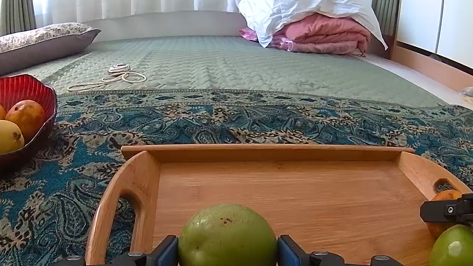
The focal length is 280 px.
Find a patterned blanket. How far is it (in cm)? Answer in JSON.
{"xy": [2, 231], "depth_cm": 19.4}
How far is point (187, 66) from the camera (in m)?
0.765
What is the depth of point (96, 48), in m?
1.120
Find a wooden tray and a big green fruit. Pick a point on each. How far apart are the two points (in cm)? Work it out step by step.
Wooden tray: at (353, 202), depth ≈ 25.9 cm
Big green fruit: at (228, 247), depth ≈ 12.7 cm
Difference across the image ≈ 12.3 cm
Depth difference = 25.9 - 12.7 = 13.2 cm
Straight-line distance = sqrt(difference across the image^2 + depth difference^2) = sqrt(12.3^2 + 13.2^2) = 18.0 cm
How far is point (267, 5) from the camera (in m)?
1.149
